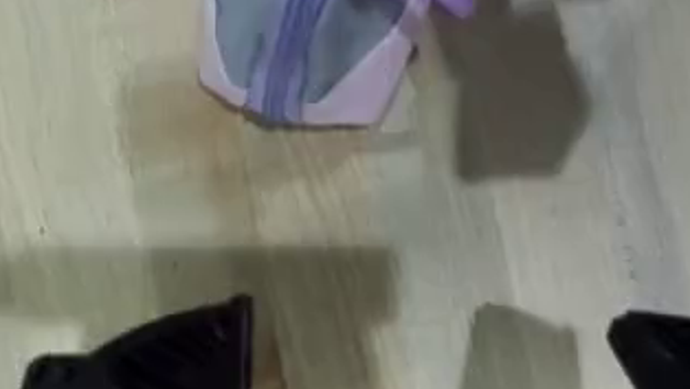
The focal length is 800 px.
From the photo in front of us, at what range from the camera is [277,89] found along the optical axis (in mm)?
271

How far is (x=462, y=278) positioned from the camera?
1.011ft

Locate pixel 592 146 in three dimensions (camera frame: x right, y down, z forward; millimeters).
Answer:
(94, -18, 325)

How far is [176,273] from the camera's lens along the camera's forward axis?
291 millimetres

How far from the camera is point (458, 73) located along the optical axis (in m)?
0.322

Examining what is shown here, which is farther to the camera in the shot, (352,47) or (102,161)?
(102,161)

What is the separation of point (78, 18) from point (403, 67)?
123 millimetres

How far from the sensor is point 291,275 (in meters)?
0.298

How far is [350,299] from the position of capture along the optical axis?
30.0 cm

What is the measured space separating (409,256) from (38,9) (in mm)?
168

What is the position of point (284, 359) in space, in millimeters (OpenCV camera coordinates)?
(-22, 61, 292)

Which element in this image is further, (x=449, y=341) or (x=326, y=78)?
(x=449, y=341)

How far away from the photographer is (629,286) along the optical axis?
31.8 cm

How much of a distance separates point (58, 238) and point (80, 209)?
0.52 inches

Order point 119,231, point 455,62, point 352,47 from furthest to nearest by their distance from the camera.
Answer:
point 455,62, point 119,231, point 352,47

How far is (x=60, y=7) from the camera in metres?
0.302

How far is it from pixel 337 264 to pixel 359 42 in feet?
0.270

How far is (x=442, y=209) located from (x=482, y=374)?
6.4 centimetres

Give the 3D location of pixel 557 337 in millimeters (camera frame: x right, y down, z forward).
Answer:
(80, 55, 310)

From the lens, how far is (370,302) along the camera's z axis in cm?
30.1

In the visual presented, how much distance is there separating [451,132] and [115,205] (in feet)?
0.429

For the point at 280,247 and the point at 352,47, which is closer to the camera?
the point at 352,47

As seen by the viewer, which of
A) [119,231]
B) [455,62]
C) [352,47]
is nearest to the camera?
[352,47]
